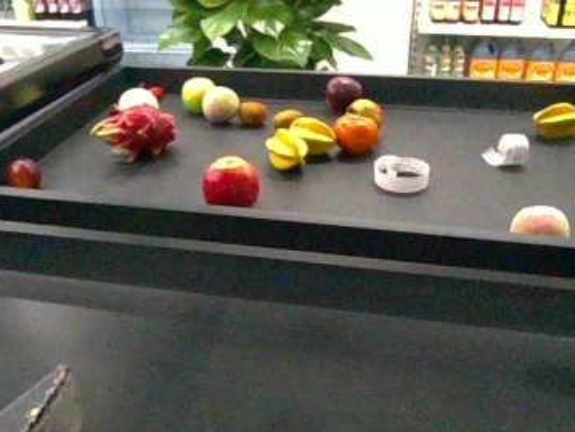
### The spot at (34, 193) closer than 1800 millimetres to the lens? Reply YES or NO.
YES

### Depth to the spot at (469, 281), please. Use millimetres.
Roughly 765 millimetres from the viewpoint.

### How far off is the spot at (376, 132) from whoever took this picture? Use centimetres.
Somewhere near 127.3 centimetres.

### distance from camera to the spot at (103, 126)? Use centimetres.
It's 123.7 centimetres away.

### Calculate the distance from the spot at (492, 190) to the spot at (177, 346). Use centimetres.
Looks like 64.3 centimetres.

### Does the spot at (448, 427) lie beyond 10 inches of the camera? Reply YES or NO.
YES

